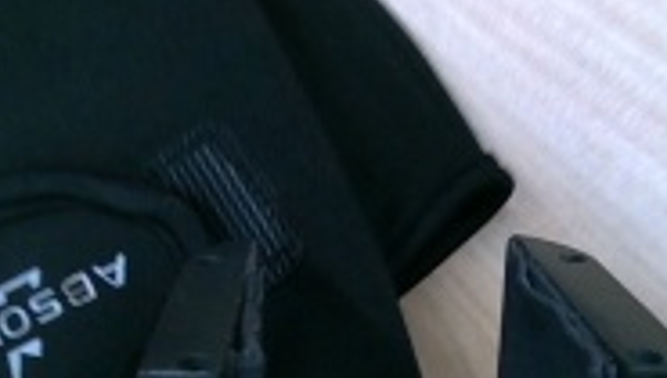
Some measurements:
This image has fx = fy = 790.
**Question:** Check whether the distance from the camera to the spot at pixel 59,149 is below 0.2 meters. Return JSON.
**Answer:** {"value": true}

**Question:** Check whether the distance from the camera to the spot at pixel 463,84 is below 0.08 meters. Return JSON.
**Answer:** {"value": false}

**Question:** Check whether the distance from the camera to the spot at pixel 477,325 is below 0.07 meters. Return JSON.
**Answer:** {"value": false}

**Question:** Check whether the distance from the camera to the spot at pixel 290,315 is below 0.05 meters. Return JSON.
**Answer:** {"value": false}

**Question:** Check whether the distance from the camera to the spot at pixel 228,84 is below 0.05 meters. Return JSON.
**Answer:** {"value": false}

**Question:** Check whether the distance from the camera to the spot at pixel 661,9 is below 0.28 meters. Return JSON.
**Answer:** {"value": true}

